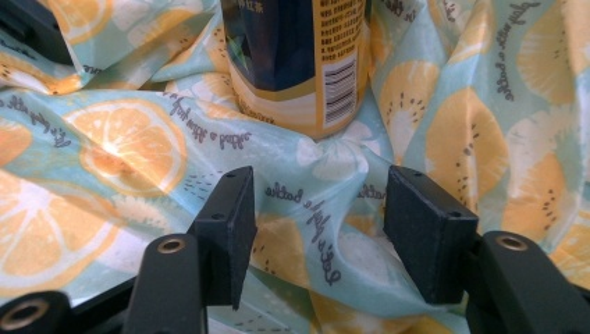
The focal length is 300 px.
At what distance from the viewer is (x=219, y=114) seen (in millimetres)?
114

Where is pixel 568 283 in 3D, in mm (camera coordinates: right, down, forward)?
(47, 20, 51)

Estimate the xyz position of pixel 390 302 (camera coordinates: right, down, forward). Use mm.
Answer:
(25, 36, 79)

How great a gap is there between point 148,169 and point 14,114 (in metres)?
0.063

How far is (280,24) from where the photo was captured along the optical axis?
9.4 centimetres

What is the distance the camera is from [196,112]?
115 mm

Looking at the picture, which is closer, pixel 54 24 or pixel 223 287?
pixel 223 287

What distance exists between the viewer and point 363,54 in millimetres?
117

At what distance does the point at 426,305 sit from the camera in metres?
0.072

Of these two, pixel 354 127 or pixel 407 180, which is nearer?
pixel 407 180

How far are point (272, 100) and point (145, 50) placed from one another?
0.245 ft

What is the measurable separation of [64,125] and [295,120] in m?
0.091

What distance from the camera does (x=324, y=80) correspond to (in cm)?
10.8

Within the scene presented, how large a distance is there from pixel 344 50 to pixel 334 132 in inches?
1.31

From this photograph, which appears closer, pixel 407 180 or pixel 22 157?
pixel 407 180

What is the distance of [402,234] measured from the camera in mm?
82

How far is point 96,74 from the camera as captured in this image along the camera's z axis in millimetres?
136

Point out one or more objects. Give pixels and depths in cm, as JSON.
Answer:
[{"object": "cloth", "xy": [105, 139], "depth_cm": 11.5}]
